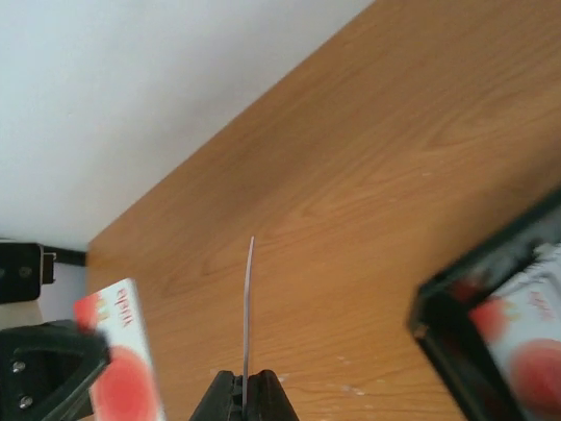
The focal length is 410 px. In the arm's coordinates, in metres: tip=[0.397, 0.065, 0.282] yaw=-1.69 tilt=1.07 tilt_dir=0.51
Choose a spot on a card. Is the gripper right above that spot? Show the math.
Card: pixel (126, 401)
Where the gripper would land: (540, 378)
Gap right in the image ~ -0.135 m
Gap up in the image ~ -0.010 m
Image right, in the arm's axes = (cos(yaw), sin(yaw)) = (cos(-1.69), sin(-1.69)) = (-0.119, -0.993)
Image up, in the arm's axes = (-sin(yaw), cos(yaw)) = (0.993, -0.119)
Move = gap right * image right + gap up * image up = -0.135 * (-0.119, -0.993) + (-0.010) * (0.993, -0.119) = (0.006, 0.135) m
Goal = tip + move = (0.397, 0.065) + (0.006, 0.135) = (0.403, 0.200) m
Distance to move = sqrt(0.006**2 + 0.135**2) = 0.135 m
Lined up (within 0.02 m)? 0.135 >= 0.02, so no
